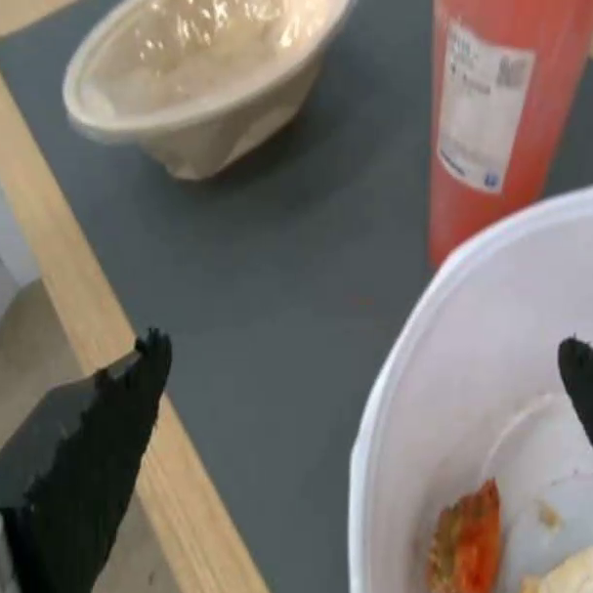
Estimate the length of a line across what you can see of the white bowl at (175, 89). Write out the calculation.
Physical size ≈ 16.9 cm
Edge pixels: (63, 89), (309, 89)
Apparent size = 309 − 63 = 246 px
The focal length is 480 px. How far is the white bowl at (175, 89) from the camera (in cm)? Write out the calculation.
Depth = focal length × physical size ÷ apparent size = 480 × 16.9 ÷ 246 = 33.0 cm
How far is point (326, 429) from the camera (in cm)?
27.0
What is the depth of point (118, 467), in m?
0.096
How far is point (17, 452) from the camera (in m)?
0.080
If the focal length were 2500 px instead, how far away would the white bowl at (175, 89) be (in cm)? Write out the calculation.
Depth = focal length × physical size ÷ apparent size = 2500 × 16.9 ÷ 246 = 171.7 cm
